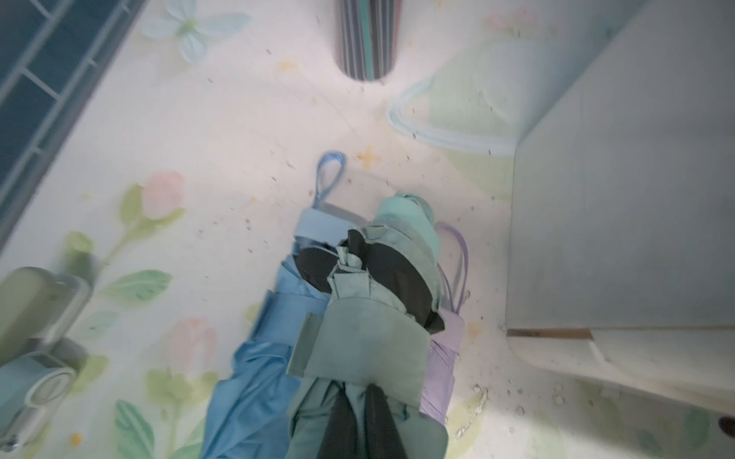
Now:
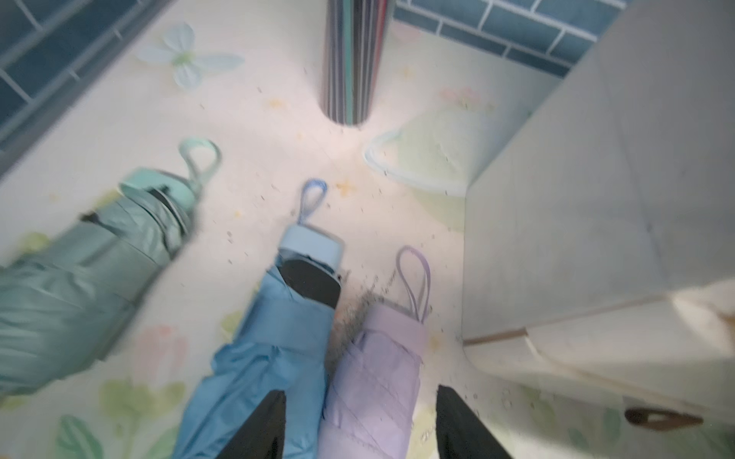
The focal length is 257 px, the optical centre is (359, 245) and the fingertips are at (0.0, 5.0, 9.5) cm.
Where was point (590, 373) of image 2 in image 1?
[681, 388]
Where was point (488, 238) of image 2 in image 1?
[543, 209]
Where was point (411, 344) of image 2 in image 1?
[444, 338]
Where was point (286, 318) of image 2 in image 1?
[303, 314]
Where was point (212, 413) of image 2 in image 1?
[229, 416]
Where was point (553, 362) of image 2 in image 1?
[627, 372]
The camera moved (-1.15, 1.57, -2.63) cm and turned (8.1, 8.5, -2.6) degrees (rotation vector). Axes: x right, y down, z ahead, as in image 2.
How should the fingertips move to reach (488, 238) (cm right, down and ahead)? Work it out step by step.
Same point in image 1: (543, 209)
Lens distortion: small, but non-square pixels can throw off triangulation
Estimated depth ≈ 23.8 cm
Right of the camera = (x - centre x) · depth / focal length = (488 - 359) · 23.8 / 257 = 11.9 cm
Down from the camera = (y - centre y) · depth / focal length = (238 - 245) · 23.8 / 257 = -0.6 cm
From the fingertips = (right, down, depth) - fingertips = (11.9, -0.6, 23.8) - (0.0, 5.0, 9.5) = (11.9, -5.6, 14.3) cm
Between the fingers? no
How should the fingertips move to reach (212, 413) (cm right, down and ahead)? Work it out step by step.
Same point in image 1: (229, 416)
Lens distortion: small
With the camera's turn undone = (229, 416) rotated by (-8.1, -8.5, 2.6) degrees = (146, 488)
Disparity in y = 488 - 413 = 75 px
Pixels from centre = 488 - 245 = 243 px
Depth = (focal length · move down - pixels from centre · move ahead) / disparity = (257 · 1.57 - 243 · (-2.63)) / 75 = (403.49 - (-639.09)) / 75 = 1042.58 / 75 = 13.9 cm
Right of the camera ≈ -7.9 cm
Down from the camera ≈ 8.5 cm
From the fingertips = (right, down, depth) - fingertips = (-7.9, 8.5, 13.9) - (0.0, 5.0, 9.5) = (-7.9, 3.5, 4.4) cm
Between the fingers? no
